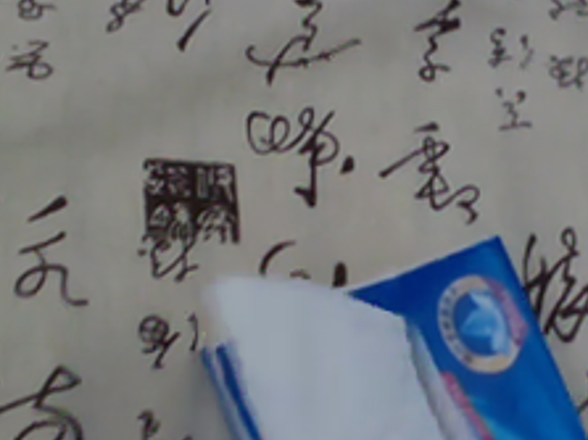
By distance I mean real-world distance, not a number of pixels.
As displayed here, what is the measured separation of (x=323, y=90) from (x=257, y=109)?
0.026m

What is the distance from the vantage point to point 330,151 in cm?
40.6

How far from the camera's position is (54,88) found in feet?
1.226

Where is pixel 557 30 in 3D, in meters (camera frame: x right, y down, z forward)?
(0.102, -0.074, 0.461)

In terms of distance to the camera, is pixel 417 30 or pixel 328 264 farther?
pixel 417 30

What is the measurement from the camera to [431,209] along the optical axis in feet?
1.362

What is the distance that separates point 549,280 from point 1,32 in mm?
206

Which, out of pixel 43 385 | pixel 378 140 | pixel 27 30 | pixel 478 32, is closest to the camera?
pixel 43 385

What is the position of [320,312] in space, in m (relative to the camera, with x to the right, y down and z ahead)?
(0.007, 0.023, 0.295)

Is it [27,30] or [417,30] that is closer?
[27,30]

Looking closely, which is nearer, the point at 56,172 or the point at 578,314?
the point at 56,172

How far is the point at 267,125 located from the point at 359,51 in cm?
4.7

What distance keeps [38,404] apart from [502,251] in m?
0.146

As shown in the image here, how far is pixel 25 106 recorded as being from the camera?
0.368 meters

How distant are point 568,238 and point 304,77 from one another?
0.114 m

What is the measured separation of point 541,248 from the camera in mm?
428

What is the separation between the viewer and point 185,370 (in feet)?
1.195

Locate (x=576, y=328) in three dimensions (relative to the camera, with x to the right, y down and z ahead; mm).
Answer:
(101, 39, 424)

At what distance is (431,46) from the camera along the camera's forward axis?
435 mm

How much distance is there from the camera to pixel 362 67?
1.378ft

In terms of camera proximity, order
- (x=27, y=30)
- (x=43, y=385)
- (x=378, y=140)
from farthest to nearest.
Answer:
(x=378, y=140) > (x=27, y=30) > (x=43, y=385)

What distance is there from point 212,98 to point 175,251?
5.5cm

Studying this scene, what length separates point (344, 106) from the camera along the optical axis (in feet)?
1.355
